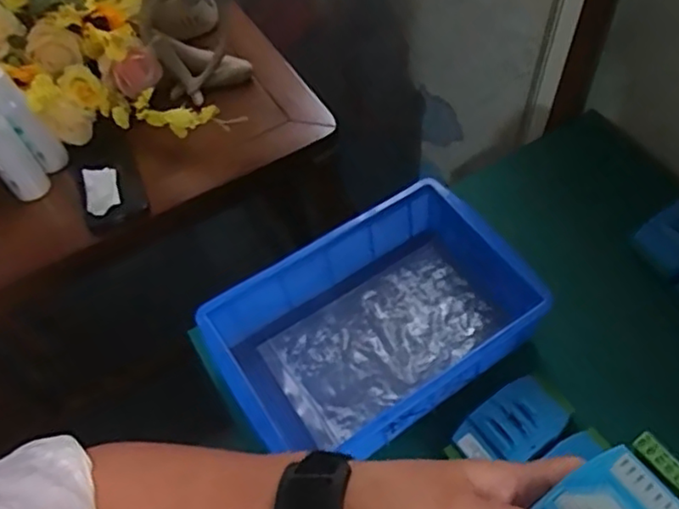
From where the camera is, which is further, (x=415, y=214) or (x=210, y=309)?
(x=415, y=214)

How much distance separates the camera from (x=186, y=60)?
0.943 meters

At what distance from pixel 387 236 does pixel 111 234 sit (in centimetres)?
35.8

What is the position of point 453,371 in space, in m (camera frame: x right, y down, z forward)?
(0.104, 0.106, 0.562)

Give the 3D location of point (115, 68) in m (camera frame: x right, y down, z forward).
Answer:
(-0.299, -0.253, 0.891)

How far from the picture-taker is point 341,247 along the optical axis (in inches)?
26.47

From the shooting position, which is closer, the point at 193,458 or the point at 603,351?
the point at 193,458

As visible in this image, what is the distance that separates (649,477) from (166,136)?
0.781 m

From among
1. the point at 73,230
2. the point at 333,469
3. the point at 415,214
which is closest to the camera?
the point at 333,469

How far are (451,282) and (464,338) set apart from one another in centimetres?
7.0

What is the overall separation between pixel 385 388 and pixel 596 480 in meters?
0.369

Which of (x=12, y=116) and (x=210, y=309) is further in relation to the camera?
(x=12, y=116)

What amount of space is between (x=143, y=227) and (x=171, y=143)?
12.8 cm

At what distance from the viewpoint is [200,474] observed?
339mm

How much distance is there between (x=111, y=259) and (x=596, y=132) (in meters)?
0.662

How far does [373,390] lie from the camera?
0.630m

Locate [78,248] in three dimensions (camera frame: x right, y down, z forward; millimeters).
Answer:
(-318, -8, 819)

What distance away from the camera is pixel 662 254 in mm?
674

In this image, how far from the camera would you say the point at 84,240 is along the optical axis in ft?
2.699

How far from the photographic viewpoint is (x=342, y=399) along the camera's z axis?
0.635 meters

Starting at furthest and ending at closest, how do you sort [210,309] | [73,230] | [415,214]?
[73,230] → [415,214] → [210,309]

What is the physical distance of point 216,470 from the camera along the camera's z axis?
0.340 m

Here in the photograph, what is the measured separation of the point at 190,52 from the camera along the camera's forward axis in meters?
0.947
